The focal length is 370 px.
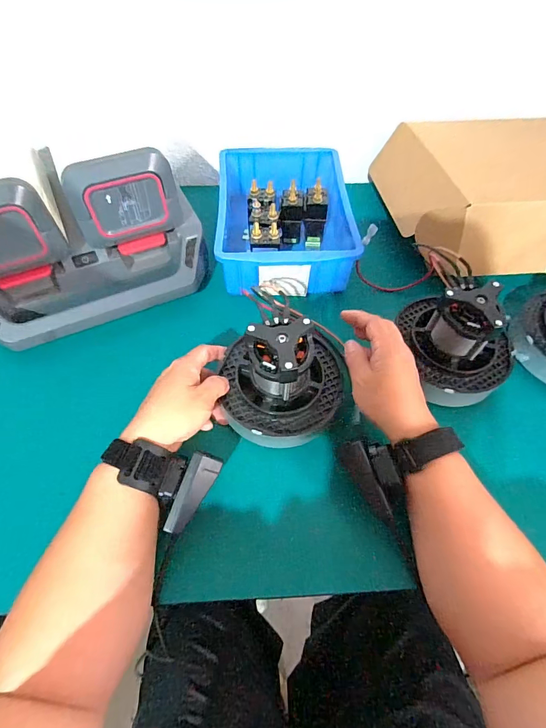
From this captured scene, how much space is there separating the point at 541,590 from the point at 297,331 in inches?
10.26

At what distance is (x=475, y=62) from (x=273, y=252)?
68.8cm

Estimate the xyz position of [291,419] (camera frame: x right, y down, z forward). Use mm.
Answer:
(18, 55, 358)

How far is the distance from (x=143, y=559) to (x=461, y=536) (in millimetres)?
248

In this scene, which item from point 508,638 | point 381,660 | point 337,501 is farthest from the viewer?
point 381,660

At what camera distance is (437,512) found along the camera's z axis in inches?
11.74

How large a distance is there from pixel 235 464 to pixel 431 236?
0.36 metres

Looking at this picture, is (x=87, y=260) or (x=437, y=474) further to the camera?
(x=87, y=260)

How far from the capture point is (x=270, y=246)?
449 mm

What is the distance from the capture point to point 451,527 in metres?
0.29

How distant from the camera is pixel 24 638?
244 millimetres

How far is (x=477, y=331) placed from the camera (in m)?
0.34

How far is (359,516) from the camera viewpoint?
33.8 centimetres

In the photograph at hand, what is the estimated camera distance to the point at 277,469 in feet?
1.20

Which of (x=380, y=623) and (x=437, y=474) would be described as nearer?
(x=437, y=474)

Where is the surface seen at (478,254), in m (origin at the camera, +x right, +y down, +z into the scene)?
(0.255, -0.136, 0.457)

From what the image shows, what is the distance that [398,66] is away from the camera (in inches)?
31.12

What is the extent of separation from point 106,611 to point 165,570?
0.216ft

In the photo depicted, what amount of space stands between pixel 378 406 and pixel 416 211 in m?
0.30

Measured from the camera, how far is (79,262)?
425mm

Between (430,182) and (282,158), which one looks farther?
(282,158)

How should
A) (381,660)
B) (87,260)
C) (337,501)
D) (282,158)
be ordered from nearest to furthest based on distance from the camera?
(337,501) < (87,260) < (381,660) < (282,158)

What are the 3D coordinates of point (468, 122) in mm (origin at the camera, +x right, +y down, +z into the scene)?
(367, -454, 691)
